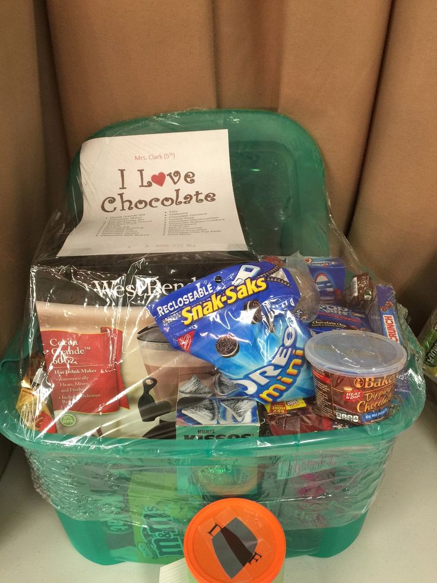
the brown candy wrapper near [359, 292] range from camera: 87.3 cm.
the plastic tub of dipping chocolate near [354, 374] distance to camera: 70.6 cm.
the point at [288, 235] distance from the plastic tub of dipping chocolate near [354, 374]: 35.3 cm.
the blue oreo snack bag near [243, 328] depth: 76.5 cm.
depth separation the hershey's kisses box near [214, 411] to the point at [288, 235]: 26.9 cm.
the point at [285, 347] to the clear tub lid near [355, 353] dist: 7.5 cm.
